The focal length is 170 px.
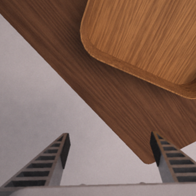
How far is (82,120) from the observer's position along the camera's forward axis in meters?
0.369

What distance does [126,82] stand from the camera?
12.64 inches

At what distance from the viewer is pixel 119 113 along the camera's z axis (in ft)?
1.159

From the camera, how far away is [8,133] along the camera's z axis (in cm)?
39.7

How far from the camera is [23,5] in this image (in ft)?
0.913

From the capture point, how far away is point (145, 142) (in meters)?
0.383

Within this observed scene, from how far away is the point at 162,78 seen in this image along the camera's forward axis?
30.8 cm

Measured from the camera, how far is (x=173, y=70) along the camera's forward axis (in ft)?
0.985
